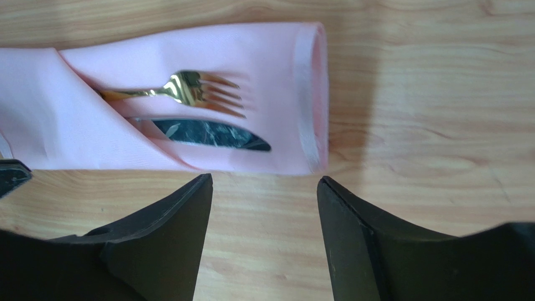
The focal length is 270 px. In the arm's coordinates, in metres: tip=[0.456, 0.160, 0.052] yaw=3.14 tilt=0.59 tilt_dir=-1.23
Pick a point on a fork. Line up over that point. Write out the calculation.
Fork: pixel (190, 88)
Where the gripper would land: (270, 168)
Offset right in the picture ~ -0.047 m
Offset up in the picture ~ 0.048 m
Picture right, in the arm's axes = (cos(yaw), sin(yaw)) = (cos(3.14), sin(3.14)) = (-1.000, 0.002)
Picture up, in the arm's axes = (-sin(yaw), cos(yaw)) = (-0.002, -1.000)
Move = offset right * picture right + offset up * picture up = -0.047 * (-1.000, 0.002) + 0.048 * (-0.002, -1.000) = (0.047, -0.048) m
New position = tip + move = (0.456, 0.160) + (0.047, -0.048) = (0.503, 0.112) m
Length of the move = sqrt(0.047**2 + (-0.048)**2) = 0.067 m
Already lined up (within 0.02 m)? 0.067 >= 0.02, so no
